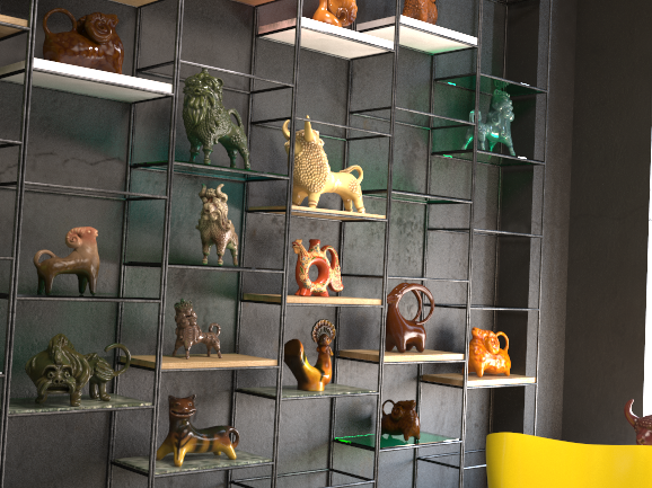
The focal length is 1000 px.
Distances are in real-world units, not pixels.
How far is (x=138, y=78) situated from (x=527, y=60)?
7.26 feet

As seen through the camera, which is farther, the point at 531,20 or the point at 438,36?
the point at 531,20

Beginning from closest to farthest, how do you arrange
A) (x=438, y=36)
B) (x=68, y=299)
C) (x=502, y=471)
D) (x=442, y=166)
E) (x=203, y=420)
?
(x=68, y=299) < (x=502, y=471) < (x=203, y=420) < (x=438, y=36) < (x=442, y=166)

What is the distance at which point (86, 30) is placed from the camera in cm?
315

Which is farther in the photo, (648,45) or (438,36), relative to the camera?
(648,45)

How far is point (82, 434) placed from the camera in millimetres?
3364

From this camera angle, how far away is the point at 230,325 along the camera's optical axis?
375cm

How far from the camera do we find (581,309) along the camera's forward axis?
475 centimetres

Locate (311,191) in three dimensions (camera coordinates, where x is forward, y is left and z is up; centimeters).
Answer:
(372, 5, 20)

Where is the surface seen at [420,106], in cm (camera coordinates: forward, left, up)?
(440, -42, 61)

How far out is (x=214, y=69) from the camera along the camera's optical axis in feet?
11.0

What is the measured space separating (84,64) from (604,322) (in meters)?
2.73

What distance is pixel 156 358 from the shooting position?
3231 millimetres

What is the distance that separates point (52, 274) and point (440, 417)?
2076mm

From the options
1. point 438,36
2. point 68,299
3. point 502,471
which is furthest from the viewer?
point 438,36

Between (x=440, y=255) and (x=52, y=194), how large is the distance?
6.15ft

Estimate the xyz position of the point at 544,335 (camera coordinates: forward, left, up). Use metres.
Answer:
(4.71, -1.03, -0.43)

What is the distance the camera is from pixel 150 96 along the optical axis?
3316 mm

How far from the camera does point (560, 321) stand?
479 cm

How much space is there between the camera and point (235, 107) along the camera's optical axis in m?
3.75

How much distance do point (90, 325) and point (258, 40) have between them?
1258 millimetres

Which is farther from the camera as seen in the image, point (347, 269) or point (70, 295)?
point (347, 269)

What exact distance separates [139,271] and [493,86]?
1928 millimetres
